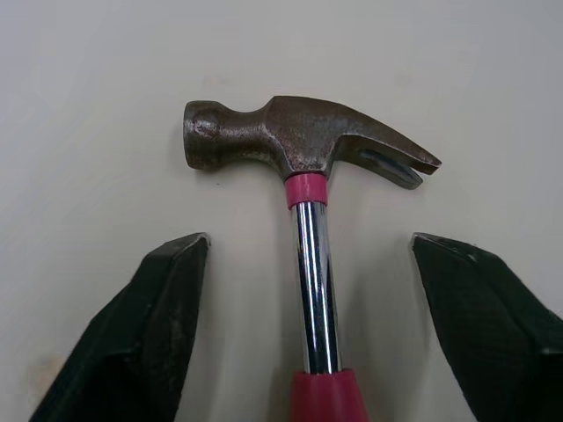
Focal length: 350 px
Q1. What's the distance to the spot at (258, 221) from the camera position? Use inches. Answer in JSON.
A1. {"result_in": 4.2}

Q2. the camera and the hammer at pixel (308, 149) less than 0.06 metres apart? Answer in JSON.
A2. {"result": false}

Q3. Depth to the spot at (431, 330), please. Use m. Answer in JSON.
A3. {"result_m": 0.098}

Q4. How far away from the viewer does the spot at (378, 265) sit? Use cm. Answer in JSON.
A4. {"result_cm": 10.4}

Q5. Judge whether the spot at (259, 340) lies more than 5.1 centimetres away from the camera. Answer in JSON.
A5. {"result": true}

